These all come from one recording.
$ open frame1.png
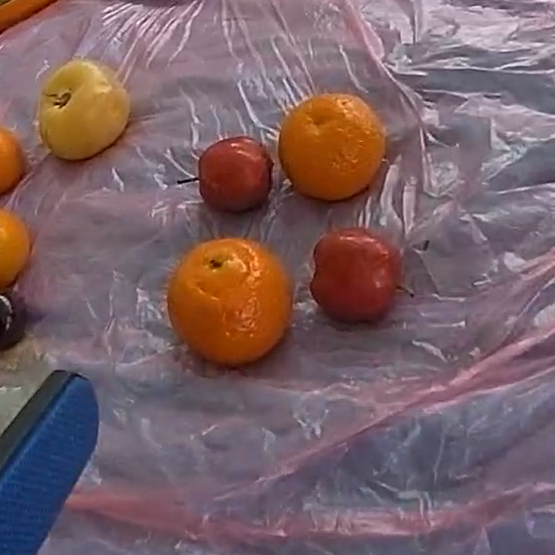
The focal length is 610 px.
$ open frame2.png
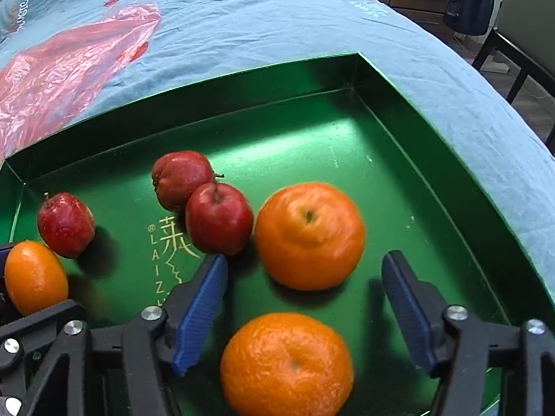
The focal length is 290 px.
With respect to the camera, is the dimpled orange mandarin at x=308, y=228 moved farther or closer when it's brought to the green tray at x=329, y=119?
Farther
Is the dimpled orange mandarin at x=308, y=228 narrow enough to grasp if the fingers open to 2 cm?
No
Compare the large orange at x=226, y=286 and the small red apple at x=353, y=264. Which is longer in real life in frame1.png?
The large orange
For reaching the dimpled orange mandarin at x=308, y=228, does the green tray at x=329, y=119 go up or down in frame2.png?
Down
